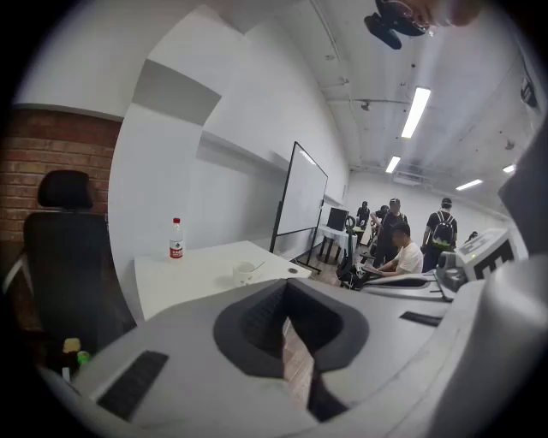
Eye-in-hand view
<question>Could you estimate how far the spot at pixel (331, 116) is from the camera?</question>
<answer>The depth is 2061 mm.</answer>
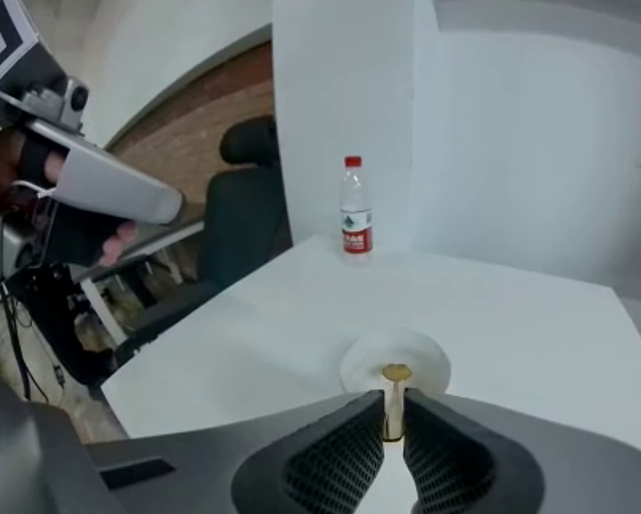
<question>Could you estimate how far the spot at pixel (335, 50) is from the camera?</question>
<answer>The depth is 483 mm.</answer>
